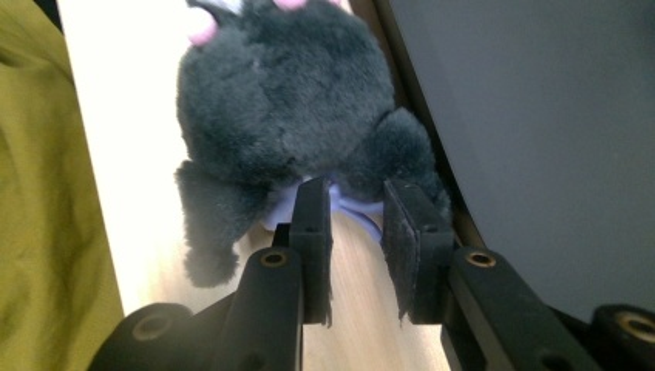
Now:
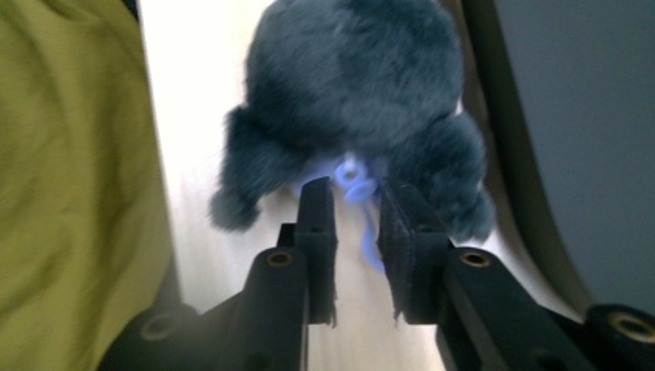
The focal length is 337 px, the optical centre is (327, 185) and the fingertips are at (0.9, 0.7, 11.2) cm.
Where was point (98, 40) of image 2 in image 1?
[44, 83]
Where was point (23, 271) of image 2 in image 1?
out of view
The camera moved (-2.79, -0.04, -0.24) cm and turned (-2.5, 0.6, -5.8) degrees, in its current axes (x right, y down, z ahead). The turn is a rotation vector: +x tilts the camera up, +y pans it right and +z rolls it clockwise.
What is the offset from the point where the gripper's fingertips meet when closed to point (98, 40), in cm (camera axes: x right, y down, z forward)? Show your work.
Match in image 1: (44, 83)
Lens distortion: small
With the camera's turn undone = (44, 83) rotated by (2.5, -0.6, 5.8) degrees = (46, 37)
Parallax in x = 46 - 98 = -52 px
Pixels from centre = 46 - 327 = -281 px
Depth = (focal length * move right - pixels from centre * move ahead) / parallax = (337 * (-2.79) - (-281) * (-0.24)) / (-52) = (-940.23 - 67.44) / (-52) = -1007.67 / (-52) = 19.4 cm
Right of the camera = (x - centre x) * depth / focal length = (98 - 327) * 19.4 / 337 = -13.2 cm
Down from the camera = (y - centre y) * depth / focal length = (40 - 185) * 19.4 / 337 = -8.3 cm
From the fingertips = (right, down, depth) - fingertips = (-13.2, -8.3, 19.4) - (0.9, 0.7, 11.2) = (-14.1, -9.0, 8.2) cm
Would the fingertips close on that exact spot? no
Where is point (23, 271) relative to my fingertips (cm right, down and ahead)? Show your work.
Match in image 1: out of view, so can't triangulate
Estimated depth: about 18.5 cm
Right of the camera = (x - centre x) * depth / focal length = (23 - 327) * 18.5 / 337 = -16.7 cm
Down from the camera = (y - centre y) * depth / focal length = (271 - 185) * 18.5 / 337 = 4.7 cm
From the fingertips = (right, down, depth) - fingertips = (-16.7, 4.7, 18.5) - (0.9, 0.7, 11.2) = (-17.6, 4.0, 7.3) cm
Would the fingertips close on that exact spot? no
